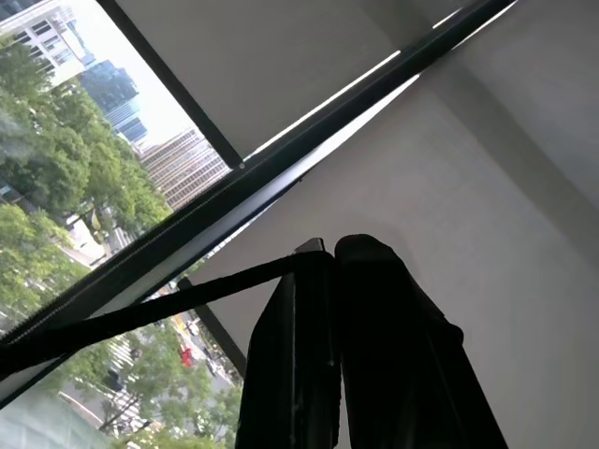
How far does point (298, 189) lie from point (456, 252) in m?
0.346

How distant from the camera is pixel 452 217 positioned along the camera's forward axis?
75.6 cm

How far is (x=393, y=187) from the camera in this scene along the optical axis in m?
0.751

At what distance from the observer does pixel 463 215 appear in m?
0.760

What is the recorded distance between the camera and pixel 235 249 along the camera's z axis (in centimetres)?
75.4

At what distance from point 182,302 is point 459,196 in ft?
2.573

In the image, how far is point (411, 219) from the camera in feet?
2.446

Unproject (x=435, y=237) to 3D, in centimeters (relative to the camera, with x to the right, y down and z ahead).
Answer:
(28.9, 2.7, 74.7)

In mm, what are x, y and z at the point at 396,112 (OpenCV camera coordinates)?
(217, -233, 775)

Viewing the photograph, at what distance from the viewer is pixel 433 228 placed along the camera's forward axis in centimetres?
74.8

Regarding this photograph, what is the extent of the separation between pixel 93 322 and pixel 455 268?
77.5 cm

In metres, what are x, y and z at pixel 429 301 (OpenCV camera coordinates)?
(0.026, 0.015, 0.071)

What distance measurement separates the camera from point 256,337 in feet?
0.225

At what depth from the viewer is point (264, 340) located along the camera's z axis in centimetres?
6.7

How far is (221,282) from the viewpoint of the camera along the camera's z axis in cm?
8.1
